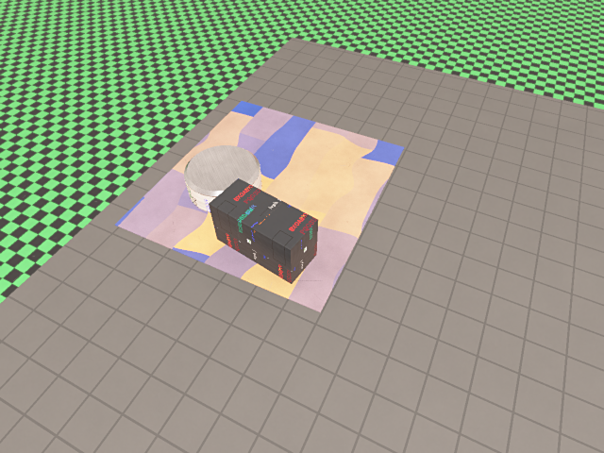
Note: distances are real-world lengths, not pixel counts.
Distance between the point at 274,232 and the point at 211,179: 11.9cm
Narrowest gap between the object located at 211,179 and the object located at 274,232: 0.5cm
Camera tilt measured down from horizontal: 49°
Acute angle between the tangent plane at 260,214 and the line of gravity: 90°
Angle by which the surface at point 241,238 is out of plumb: 0°
